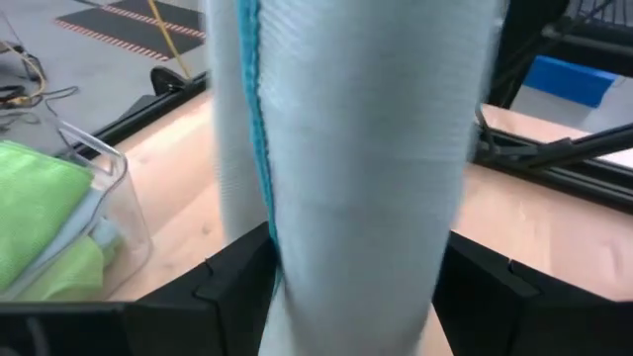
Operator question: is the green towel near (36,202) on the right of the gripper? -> no
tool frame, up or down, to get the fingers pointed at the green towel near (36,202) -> down
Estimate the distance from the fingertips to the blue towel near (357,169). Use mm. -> 50
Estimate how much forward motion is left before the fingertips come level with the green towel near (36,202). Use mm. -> 128
